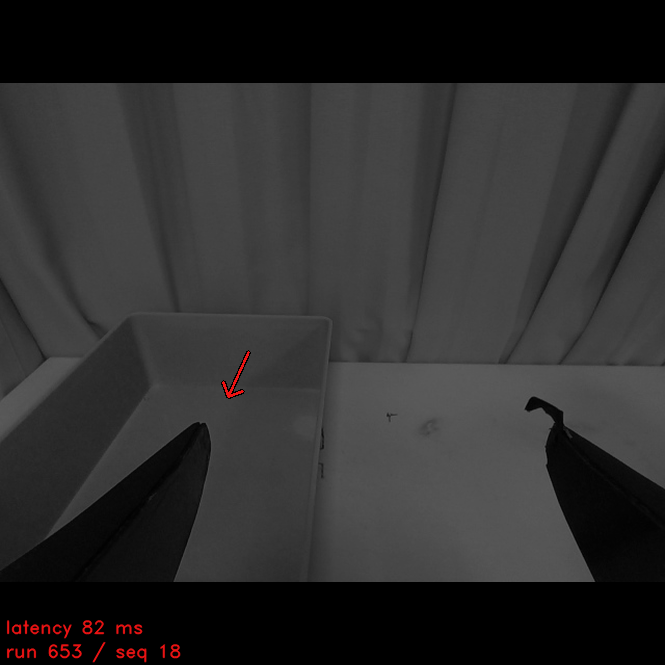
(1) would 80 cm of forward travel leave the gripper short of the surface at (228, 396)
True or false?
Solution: false
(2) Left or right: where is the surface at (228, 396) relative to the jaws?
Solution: left
